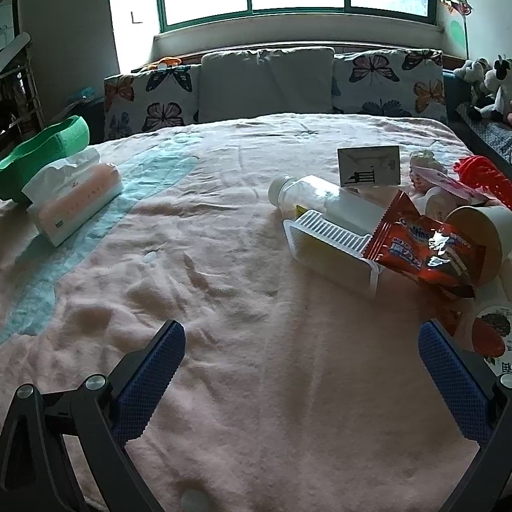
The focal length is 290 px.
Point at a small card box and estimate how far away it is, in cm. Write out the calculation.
Location: (369, 167)
Edges: (368, 146), (369, 185)
Apparent size = sqrt((369 - 368)^2 + (185 - 146)^2) = 39 px
Real size ≈ 4.0 cm
Distance = focal length * real size / apparent size = 290 * 4.0 / 39 = 29.7 cm
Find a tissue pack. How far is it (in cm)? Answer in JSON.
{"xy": [75, 199], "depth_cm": 32.6}
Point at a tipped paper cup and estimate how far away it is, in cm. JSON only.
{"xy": [487, 236], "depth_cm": 21.5}
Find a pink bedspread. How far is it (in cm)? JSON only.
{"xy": [253, 344], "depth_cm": 21.1}
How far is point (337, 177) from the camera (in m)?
0.395
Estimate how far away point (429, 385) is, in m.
0.177
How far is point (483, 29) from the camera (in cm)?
103.3
